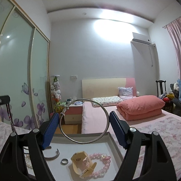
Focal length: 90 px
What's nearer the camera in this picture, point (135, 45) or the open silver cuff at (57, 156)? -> The open silver cuff at (57, 156) is closer to the camera.
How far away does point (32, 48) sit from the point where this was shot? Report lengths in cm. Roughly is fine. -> I'd say 119cm.
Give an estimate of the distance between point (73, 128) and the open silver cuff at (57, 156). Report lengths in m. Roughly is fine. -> Estimated: 1.63m.
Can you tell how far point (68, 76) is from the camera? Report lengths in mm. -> The depth is 2106mm.
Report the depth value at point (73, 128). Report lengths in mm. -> The camera is 1681mm from point (73, 128).
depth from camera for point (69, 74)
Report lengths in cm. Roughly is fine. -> Depth: 210cm.
